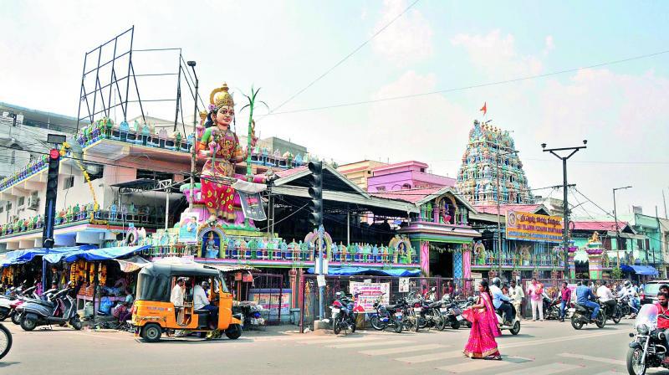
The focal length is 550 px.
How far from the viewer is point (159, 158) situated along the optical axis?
27.8m

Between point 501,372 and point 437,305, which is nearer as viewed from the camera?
point 501,372

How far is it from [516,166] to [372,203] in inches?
1636

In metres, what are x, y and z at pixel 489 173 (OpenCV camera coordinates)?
(16.84, -1.50, 59.19)

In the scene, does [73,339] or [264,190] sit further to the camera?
[264,190]

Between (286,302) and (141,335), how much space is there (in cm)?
710

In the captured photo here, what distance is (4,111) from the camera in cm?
4678

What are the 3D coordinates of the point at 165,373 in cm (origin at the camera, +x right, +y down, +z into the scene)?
(-279, 308, 903)

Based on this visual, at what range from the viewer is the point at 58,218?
28.4 m

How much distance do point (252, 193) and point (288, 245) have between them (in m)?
2.65

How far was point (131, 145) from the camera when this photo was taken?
25703mm

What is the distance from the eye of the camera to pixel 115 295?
68.1ft

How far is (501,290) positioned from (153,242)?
1294 centimetres

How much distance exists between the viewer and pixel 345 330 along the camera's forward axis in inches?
679

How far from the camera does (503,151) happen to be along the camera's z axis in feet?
198

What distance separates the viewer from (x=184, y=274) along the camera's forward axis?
15.2 meters

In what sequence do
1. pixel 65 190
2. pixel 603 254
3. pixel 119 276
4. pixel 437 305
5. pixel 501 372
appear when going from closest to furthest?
pixel 501 372
pixel 437 305
pixel 119 276
pixel 65 190
pixel 603 254

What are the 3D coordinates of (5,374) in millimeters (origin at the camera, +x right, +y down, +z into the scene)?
(-5231, 2971, 8664)

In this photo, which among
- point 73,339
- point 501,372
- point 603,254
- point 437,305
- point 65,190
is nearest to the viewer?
point 501,372

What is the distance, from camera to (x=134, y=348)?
41.3ft

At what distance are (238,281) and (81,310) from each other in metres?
7.92

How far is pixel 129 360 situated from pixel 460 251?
23.8 metres

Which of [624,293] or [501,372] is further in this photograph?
[624,293]
